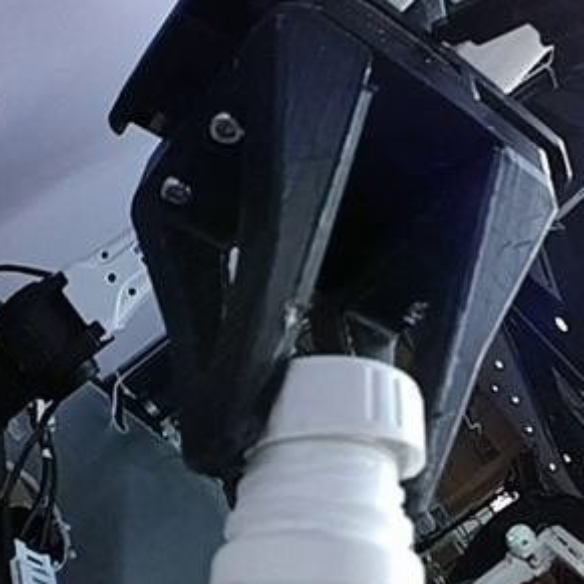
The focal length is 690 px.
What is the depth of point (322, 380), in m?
0.104
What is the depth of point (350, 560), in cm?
8.8
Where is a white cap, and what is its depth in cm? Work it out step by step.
Position in the image: (336, 398)
Opposite edges: (278, 395), (423, 426)
Size in pixels = sqrt((423 - 278)**2 + (426 - 395)**2) = 148 px
Real size ~ 2.3 cm
Distance = focal length * real size / size in pixels = 690 * 2.3 / 148 = 10.7 cm
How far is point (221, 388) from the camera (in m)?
0.106
